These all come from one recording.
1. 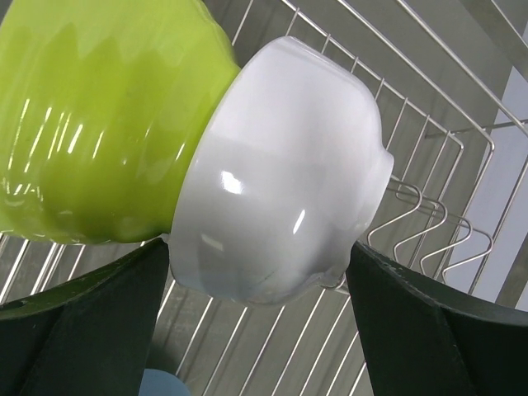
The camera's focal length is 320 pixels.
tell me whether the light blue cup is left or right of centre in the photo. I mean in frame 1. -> left
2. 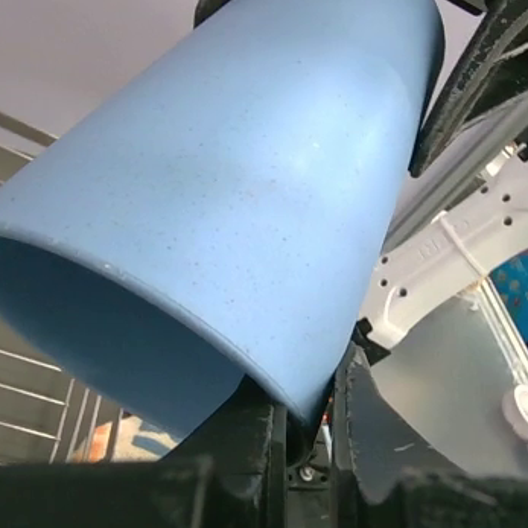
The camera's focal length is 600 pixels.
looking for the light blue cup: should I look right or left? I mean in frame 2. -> left
